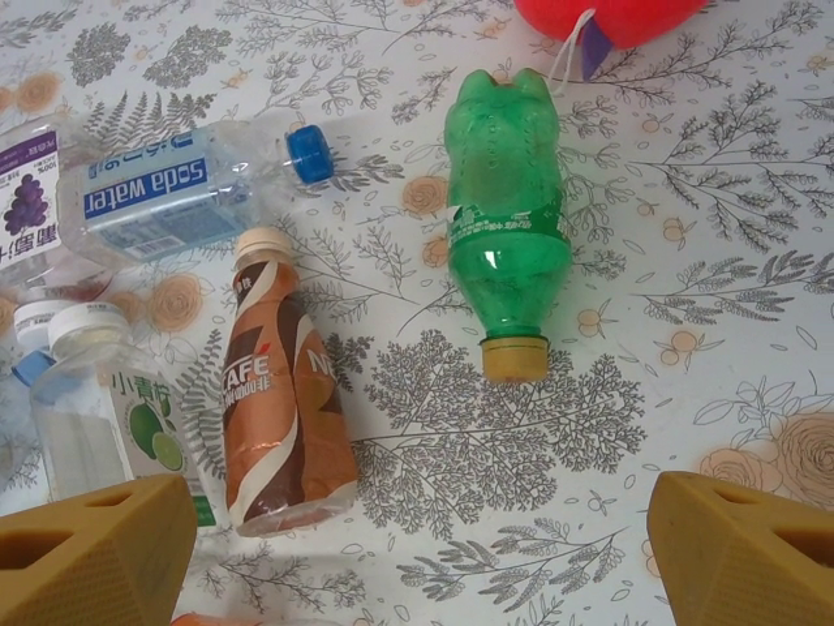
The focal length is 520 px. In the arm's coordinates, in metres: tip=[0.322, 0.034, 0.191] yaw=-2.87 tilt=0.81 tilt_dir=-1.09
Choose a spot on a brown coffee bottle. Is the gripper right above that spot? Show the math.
Brown coffee bottle: pixel (280, 393)
Going straight down, the gripper lands at: (499, 491)
Gap right in the picture ≈ -0.093 m
Gap up in the picture ≈ 0.043 m
Picture right, in the arm's axes = (cos(yaw), sin(yaw)) = (cos(-2.87), sin(-2.87)) = (-0.963, -0.268)
Picture up, in the arm's axes = (-sin(yaw), cos(yaw)) = (0.268, -0.963)
Move = gap right · picture right + gap up · picture up = -0.093 · (-0.963, -0.268) + 0.043 · (0.268, -0.963) = (0.101, -0.016) m
Goal = tip + move = (0.322, 0.034) + (0.101, -0.016) = (0.423, 0.018) m
Distance to move = √(0.101² + (-0.016)²) = 0.102 m
Lined up (within 0.02 m)? 0.102 ≥ 0.02, so no
